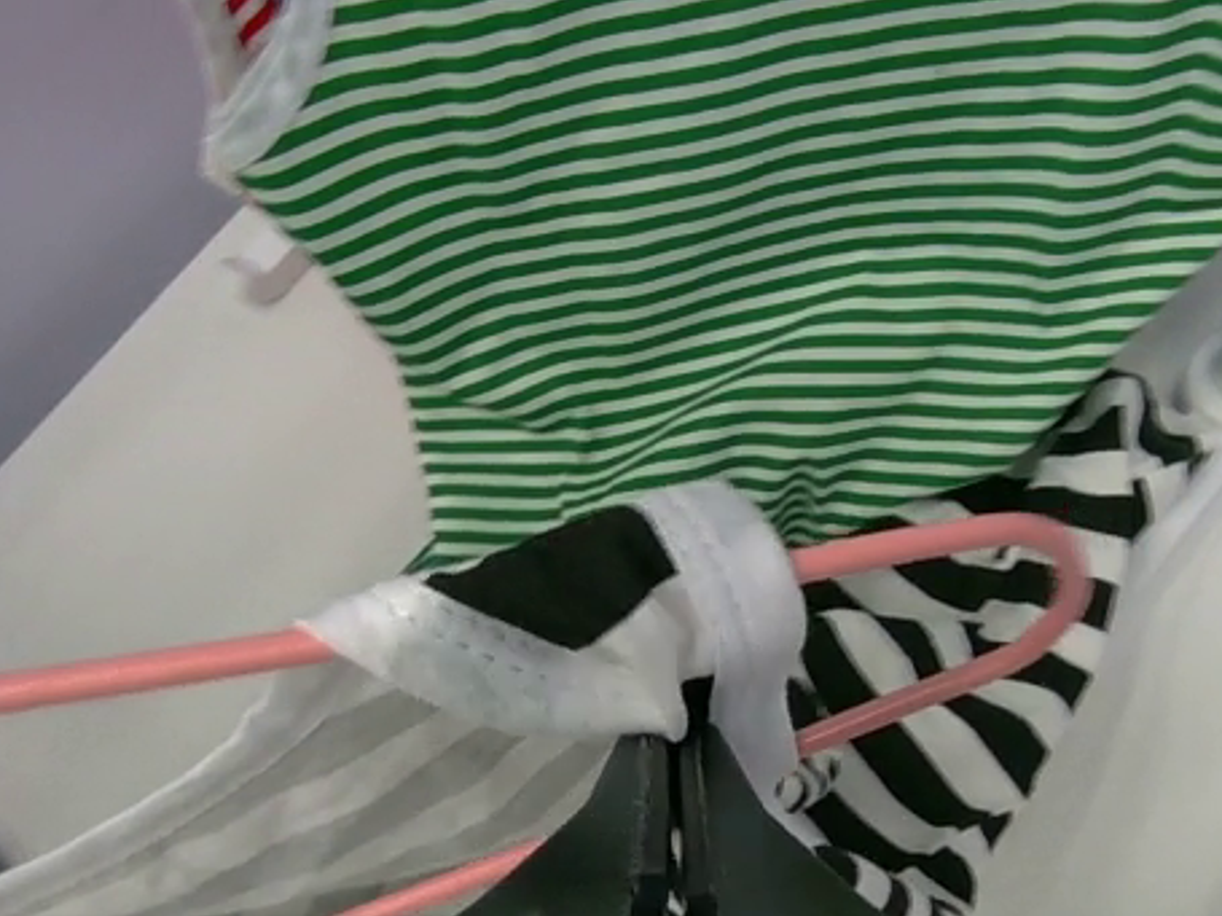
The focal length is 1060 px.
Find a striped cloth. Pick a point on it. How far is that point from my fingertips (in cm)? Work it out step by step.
Where the fingertips would meet: pixel (674, 748), depth ~ 14.9 cm
Striped cloth: pixel (804, 229), depth ~ 39.4 cm
Ahead = object depth - fingertip depth = 39.4 - 14.9 = 24.5 cm
Right of the fingertips ~ 4.6 cm
Down from the fingertips ~ -16.2 cm
Distance = sqrt(ahead**2 + right**2 + down**2) = sqrt(24.5**2 + 4.6**2 + (-16.2)**2) = 29.7 cm
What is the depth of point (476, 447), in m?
0.44
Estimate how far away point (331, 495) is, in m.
0.57
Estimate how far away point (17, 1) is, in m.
0.57
